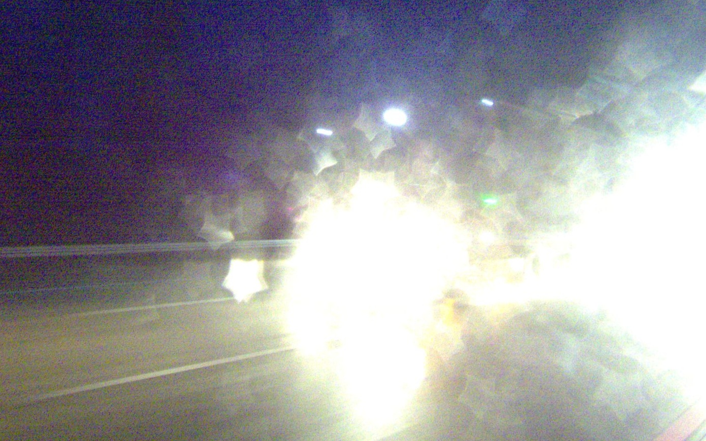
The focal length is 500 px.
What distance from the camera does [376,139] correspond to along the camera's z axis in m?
9.59

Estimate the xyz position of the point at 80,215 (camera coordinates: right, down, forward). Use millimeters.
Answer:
(-33715, -600, 59625)

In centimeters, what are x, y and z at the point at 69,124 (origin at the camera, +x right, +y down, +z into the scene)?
(-2722, -884, 4622)

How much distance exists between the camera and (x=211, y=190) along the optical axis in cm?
4456

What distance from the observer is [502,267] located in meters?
10.9

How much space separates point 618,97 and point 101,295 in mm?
65245

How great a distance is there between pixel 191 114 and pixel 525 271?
33.2 meters

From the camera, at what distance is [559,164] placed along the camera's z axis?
12.7 metres

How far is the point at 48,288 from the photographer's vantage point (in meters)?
10.6

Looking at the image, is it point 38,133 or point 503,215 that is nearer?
point 503,215

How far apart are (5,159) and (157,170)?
1694cm

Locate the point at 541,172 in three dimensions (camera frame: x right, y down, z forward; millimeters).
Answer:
(4344, -1075, 12066)

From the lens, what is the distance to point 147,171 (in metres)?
38.6

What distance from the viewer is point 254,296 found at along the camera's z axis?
9.85m

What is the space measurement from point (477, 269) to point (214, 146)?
176ft

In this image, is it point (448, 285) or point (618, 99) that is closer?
point (448, 285)

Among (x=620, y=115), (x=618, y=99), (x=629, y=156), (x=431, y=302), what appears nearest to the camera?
(x=431, y=302)

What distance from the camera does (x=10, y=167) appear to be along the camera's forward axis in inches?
1712

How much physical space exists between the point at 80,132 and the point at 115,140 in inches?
187

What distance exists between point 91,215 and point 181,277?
5432 centimetres

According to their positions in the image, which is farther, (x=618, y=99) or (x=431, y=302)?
(x=618, y=99)

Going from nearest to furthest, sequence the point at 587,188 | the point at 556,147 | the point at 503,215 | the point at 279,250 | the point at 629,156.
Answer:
1. the point at 503,215
2. the point at 556,147
3. the point at 587,188
4. the point at 629,156
5. the point at 279,250

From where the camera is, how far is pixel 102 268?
1495 cm
